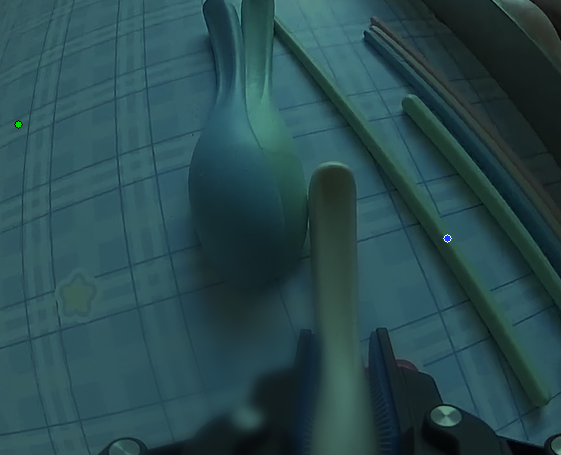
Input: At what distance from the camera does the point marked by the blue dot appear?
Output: ~13.7 cm
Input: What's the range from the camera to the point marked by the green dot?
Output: ~17.0 cm
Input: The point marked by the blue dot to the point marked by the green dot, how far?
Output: ~21.2 cm
